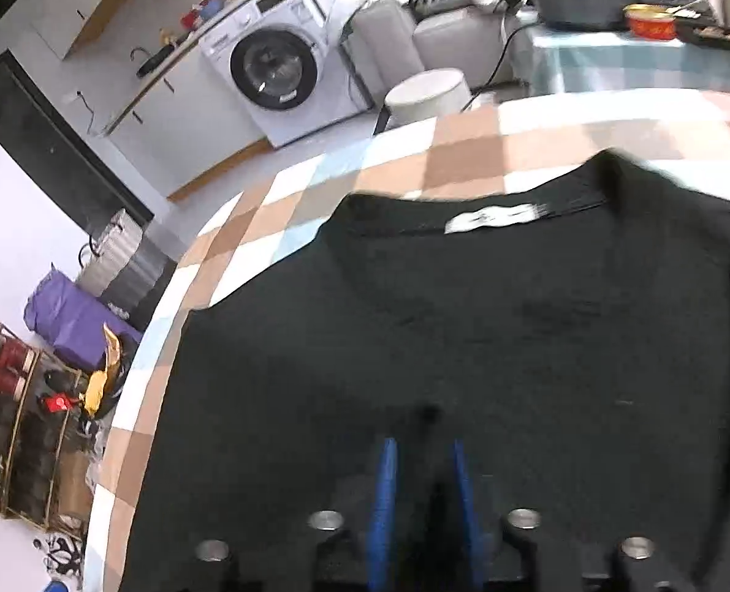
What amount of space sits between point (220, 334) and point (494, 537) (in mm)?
259

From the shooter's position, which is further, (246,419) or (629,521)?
(246,419)

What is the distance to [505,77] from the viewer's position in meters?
1.327

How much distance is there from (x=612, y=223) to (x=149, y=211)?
345.2 centimetres

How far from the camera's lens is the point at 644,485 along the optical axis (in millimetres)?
102

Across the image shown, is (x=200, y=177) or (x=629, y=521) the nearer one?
(x=629, y=521)

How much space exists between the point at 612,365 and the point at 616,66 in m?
0.878

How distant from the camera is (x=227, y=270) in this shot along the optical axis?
39.0 centimetres

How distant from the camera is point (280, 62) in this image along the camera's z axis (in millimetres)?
1773

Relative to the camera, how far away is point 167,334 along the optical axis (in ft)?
1.266

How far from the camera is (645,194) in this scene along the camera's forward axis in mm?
178

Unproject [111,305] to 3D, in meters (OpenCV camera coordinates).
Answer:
(-1.205, -0.008, 1.489)

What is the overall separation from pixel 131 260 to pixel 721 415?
178.4 cm

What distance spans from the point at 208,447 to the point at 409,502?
148mm

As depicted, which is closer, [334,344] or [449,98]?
[334,344]

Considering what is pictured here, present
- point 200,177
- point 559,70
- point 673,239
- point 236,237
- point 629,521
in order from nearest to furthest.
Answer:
point 629,521 → point 673,239 → point 236,237 → point 559,70 → point 200,177

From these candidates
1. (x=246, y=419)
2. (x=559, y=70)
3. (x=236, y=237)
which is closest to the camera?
(x=246, y=419)

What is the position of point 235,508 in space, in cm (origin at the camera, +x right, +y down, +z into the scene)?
(-7.9, 11.6, 18.1)

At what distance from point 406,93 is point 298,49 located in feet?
2.592

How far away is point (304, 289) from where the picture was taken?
10.56 inches

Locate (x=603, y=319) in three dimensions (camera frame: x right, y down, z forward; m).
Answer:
(0.114, 0.008, 0.155)

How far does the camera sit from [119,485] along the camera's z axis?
28.9cm

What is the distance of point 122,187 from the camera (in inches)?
103.91
